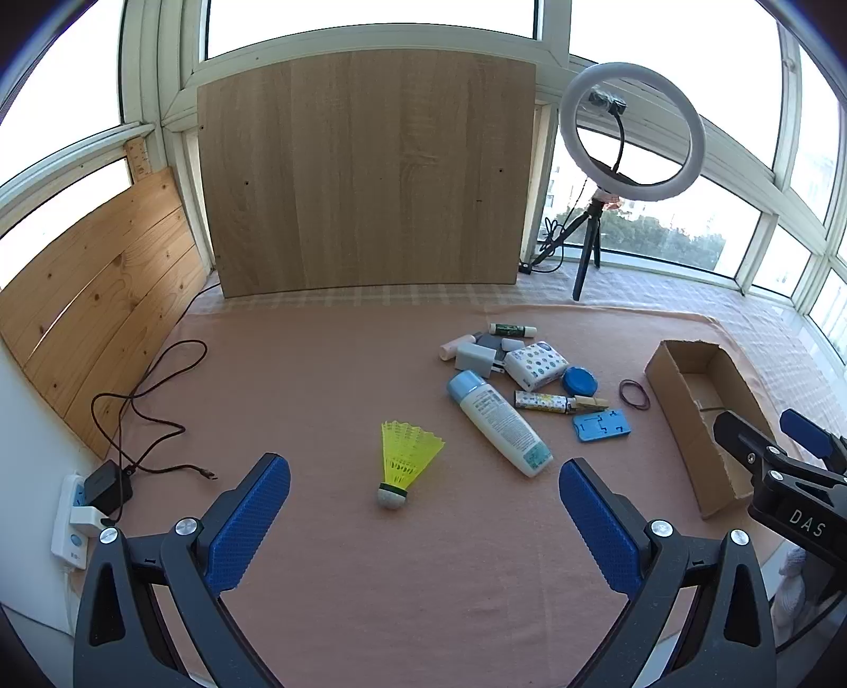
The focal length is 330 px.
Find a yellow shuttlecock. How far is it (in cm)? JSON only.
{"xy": [410, 447], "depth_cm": 28.9}
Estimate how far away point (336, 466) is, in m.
0.317
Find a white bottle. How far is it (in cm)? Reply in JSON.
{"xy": [483, 405], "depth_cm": 34.7}
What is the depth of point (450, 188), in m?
0.463
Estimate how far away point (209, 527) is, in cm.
6.1
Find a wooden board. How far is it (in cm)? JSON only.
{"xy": [363, 165], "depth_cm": 42.8}
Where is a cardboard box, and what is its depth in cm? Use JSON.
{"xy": [695, 380], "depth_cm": 40.8}
